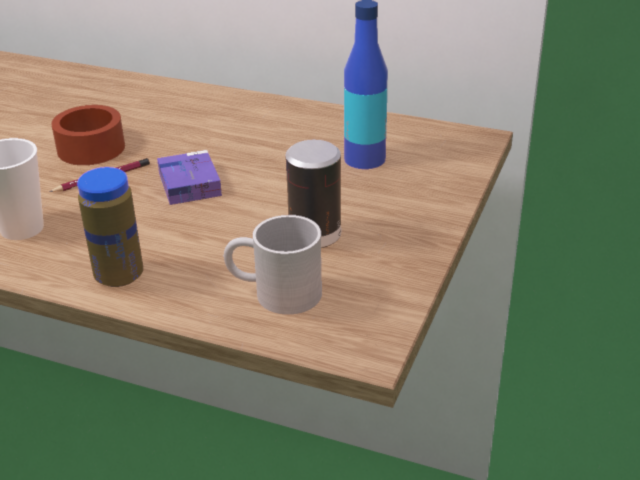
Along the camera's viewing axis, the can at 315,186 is 1.09 m out.
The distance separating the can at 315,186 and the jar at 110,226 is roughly 0.24 m.
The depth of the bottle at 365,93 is 1.23 m.
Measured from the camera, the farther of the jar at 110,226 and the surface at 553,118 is the surface at 553,118.
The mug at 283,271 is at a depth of 1.00 m.
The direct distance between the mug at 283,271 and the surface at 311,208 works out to 0.13 m.
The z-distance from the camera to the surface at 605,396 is 2.18 m.
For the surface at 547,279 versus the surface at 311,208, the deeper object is the surface at 547,279.
